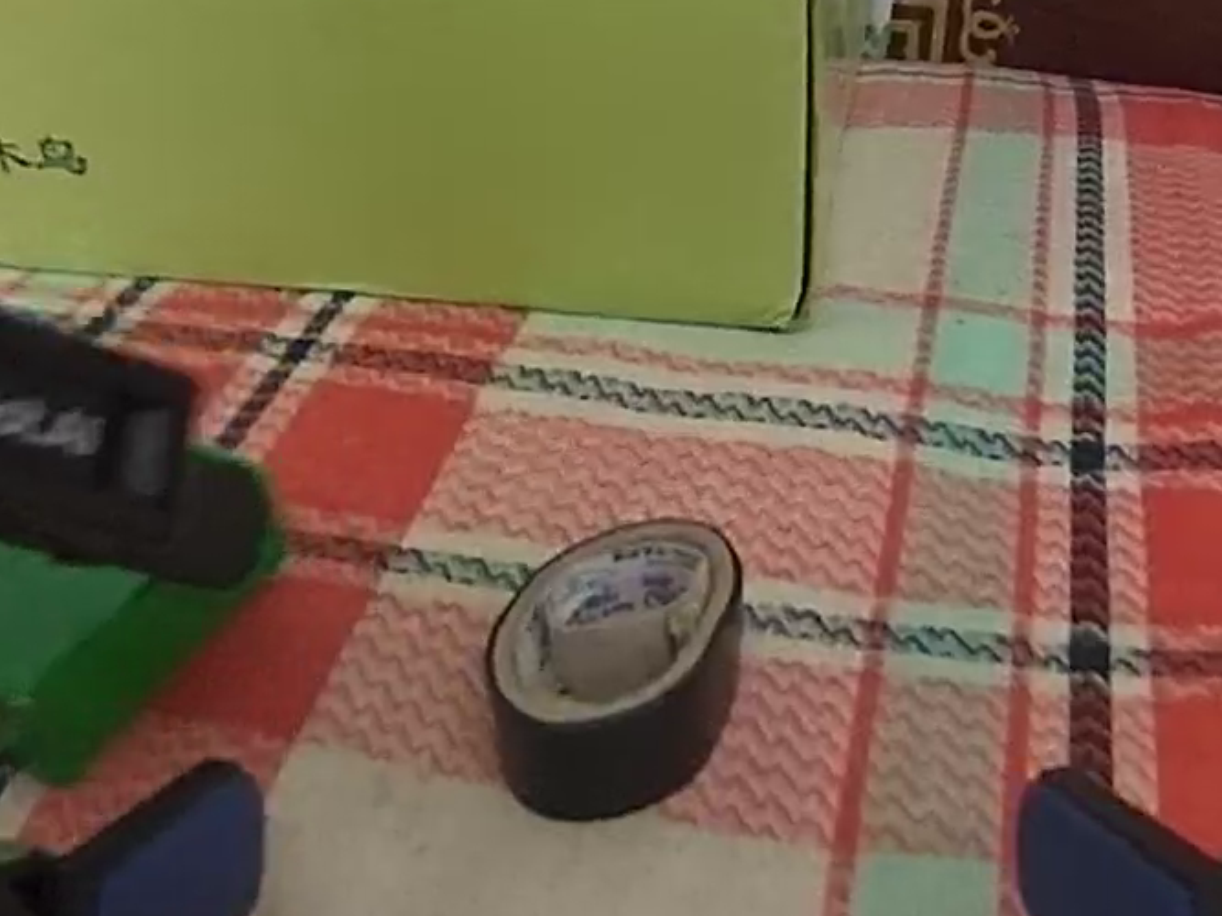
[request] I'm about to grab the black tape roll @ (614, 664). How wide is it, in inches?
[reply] Around 1.4 inches
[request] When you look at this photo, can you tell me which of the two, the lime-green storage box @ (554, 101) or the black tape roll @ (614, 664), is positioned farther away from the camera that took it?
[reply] The lime-green storage box
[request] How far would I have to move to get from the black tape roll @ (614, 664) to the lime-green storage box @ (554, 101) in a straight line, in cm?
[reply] Around 11.5 centimetres
